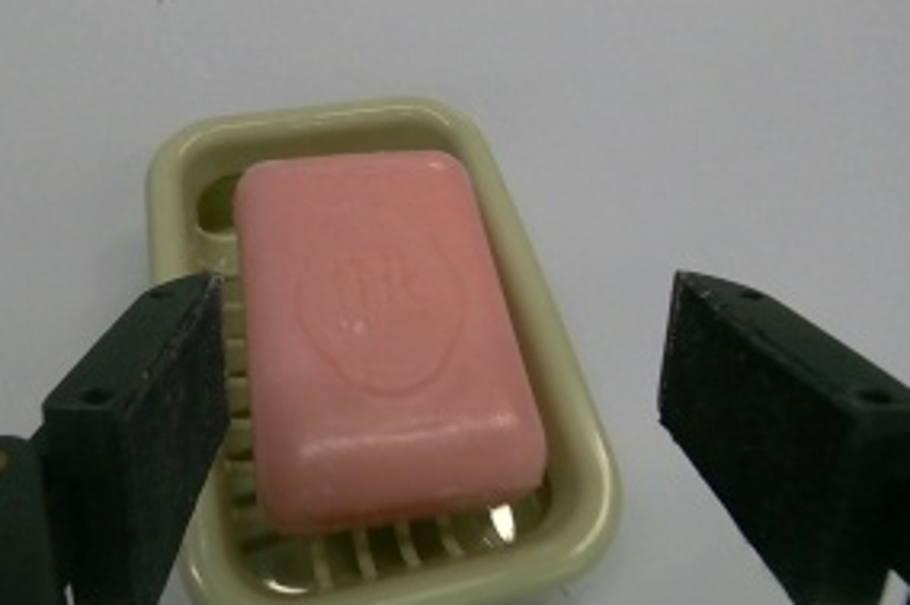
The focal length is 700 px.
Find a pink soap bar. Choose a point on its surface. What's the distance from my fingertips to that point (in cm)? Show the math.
Where the fingertips would meet: at (431, 325), depth: about 11.4 cm
Pink soap bar: at (382, 334), depth: about 13.0 cm
Forward = object depth - fingertip depth = 13.0 - 11.4 = 1.6 cm
Right of the fingertips: about -0.8 cm
Down from the fingertips: about 0.3 cm
Total distance = sqrt(forward^2 + right^2 + down^2) = sqrt(1.6^2 + (-0.8)^2 + 0.3^2) = 1.8 cm
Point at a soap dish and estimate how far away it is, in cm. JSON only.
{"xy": [398, 600], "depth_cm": 12.0}
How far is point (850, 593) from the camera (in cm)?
7.1
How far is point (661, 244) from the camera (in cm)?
20.2
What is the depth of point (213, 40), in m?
0.233
